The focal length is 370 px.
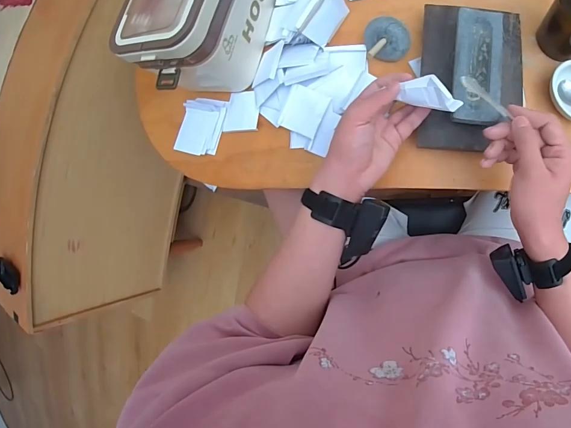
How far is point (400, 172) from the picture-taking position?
49.6 cm

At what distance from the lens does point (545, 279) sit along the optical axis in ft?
1.04

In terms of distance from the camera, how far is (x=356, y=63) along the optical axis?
0.52 meters

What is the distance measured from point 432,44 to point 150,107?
20.02 inches

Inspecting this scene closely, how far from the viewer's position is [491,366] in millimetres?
257

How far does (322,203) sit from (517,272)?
0.795 feet

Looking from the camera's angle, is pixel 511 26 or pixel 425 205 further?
pixel 425 205

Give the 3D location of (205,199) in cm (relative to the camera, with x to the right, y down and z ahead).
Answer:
(-30.2, -5.4, 136.4)

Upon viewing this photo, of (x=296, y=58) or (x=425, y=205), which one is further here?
(x=425, y=205)

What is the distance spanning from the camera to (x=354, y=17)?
529 millimetres

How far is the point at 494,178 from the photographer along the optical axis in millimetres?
470

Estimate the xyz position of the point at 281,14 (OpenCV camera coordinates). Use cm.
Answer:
(-2.8, -32.2, 54.5)

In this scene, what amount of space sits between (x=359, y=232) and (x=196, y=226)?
3.454ft

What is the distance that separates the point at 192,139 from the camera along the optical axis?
24.24 inches

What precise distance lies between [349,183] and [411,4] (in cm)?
32.5

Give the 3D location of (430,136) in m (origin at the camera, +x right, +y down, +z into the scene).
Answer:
(0.187, -0.105, 0.455)

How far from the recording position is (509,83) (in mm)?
412

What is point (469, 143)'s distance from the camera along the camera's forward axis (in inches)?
17.01

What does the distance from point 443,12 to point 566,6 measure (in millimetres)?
179

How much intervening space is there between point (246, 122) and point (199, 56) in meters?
0.15
